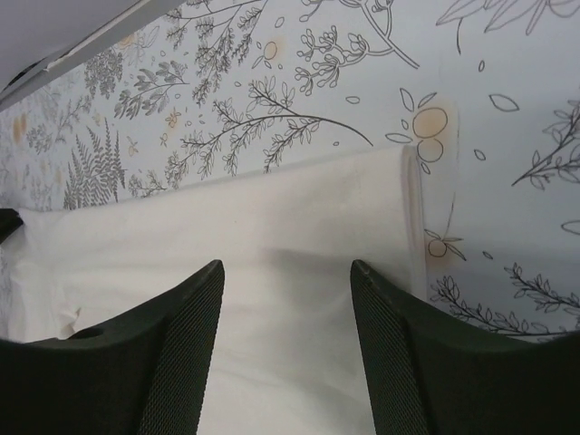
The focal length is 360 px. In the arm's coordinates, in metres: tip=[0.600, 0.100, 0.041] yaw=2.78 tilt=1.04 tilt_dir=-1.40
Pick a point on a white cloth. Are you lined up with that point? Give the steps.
White cloth: pixel (286, 230)
Spot straight below the gripper: (318, 261)
Gap right in the picture ≈ -0.018 m
Gap up in the picture ≈ 0.014 m
Picture right, in the arm's axes = (cos(yaw), sin(yaw)) = (cos(2.78), sin(2.78)) = (-0.935, 0.354)
Picture up, in the arm's axes = (-sin(yaw), cos(yaw)) = (-0.354, -0.935)
Move = gap right × picture right + gap up × picture up = -0.018 × (-0.935, 0.354) + 0.014 × (-0.354, -0.935) = (0.012, -0.019) m
Target = tip + move = (0.600, 0.100) + (0.012, -0.019) = (0.612, 0.081) m
Length of the move = √(0.012² + (-0.019)²) = 0.022 m
Lined up (within 0.02 m)? 0.022 ≥ 0.02, so no
